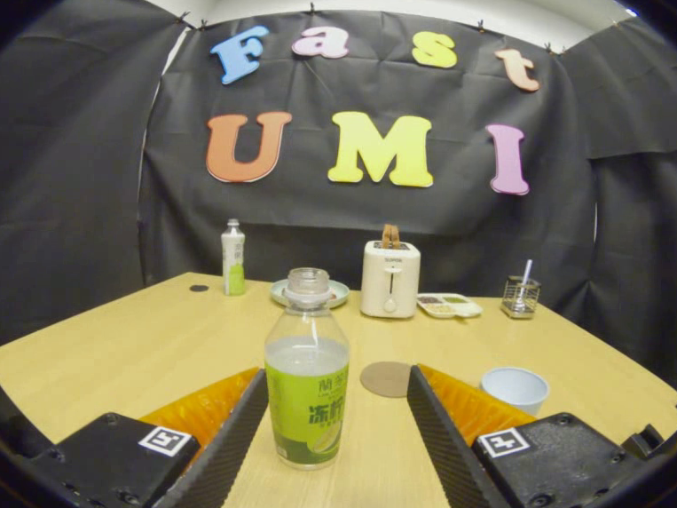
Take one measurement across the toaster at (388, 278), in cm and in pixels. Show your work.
Actual size ≈ 11.7 cm
Endpoints: (362, 277), (418, 281)
Apparent size = sqrt((418 - 362)^2 + (281 - 277)^2) = 56 px
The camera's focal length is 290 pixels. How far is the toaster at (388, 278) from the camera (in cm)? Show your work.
Depth = focal length * actual size / apparent size = 290 * 11.7 / 56 = 60.6 cm
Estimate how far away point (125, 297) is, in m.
0.518
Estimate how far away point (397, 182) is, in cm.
85.1
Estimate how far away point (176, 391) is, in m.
0.250
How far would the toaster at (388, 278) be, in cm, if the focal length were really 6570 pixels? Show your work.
Depth = focal length * actual size / apparent size = 6570 * 11.7 / 56 = 1372.7 cm
